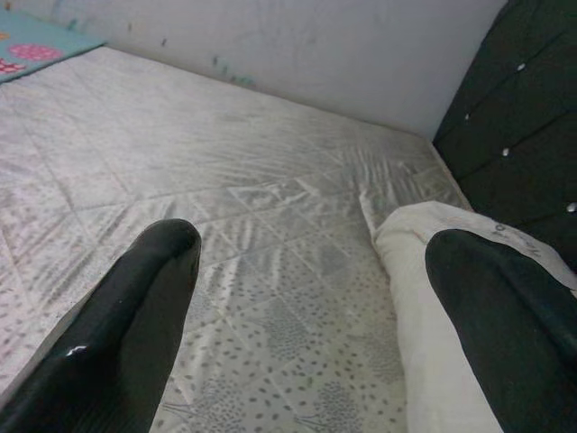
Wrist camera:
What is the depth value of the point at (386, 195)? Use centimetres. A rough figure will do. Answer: 97
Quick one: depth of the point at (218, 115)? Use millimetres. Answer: 1094
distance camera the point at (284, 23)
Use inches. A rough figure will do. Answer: 49
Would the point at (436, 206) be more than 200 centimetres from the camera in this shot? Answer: No.
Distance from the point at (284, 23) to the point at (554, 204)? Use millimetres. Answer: 980
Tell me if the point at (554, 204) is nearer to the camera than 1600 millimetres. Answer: Yes.
